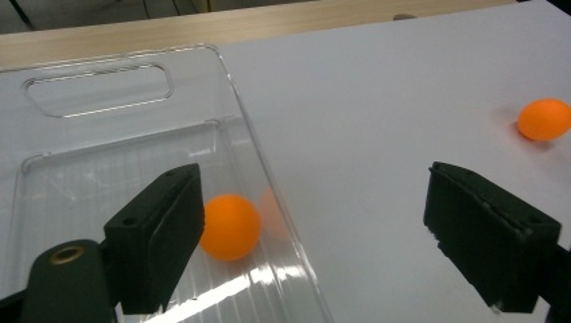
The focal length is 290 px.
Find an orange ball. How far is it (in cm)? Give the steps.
Pixel: (230, 236)
Opposite edges: (226, 260), (236, 194)
Apparent size = √((236 - 226)² + (260 - 194)²) = 67 px
Physical size ≈ 3.9 cm
Depth = focal length · physical size / apparent size = 290 · 3.9 / 67 = 16.9 cm
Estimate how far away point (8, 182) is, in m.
0.212
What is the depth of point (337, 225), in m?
0.220
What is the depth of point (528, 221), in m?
0.063
